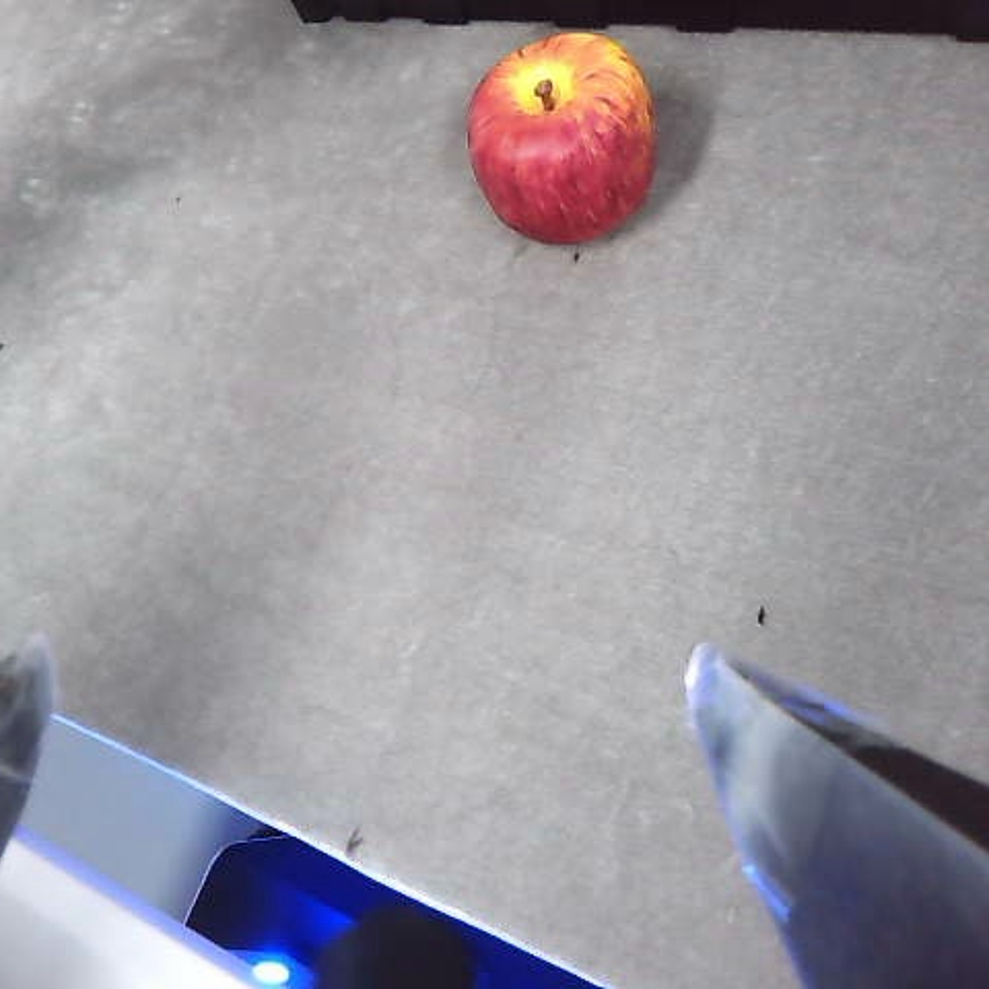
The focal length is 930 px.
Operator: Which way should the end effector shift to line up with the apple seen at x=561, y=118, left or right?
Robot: Right, as far as I can tell.
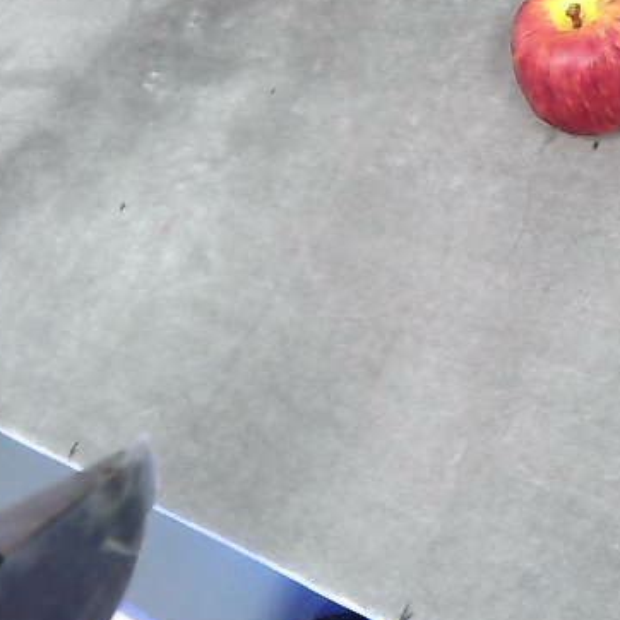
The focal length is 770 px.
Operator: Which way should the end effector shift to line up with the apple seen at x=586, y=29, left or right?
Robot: Right, as far as I can tell.
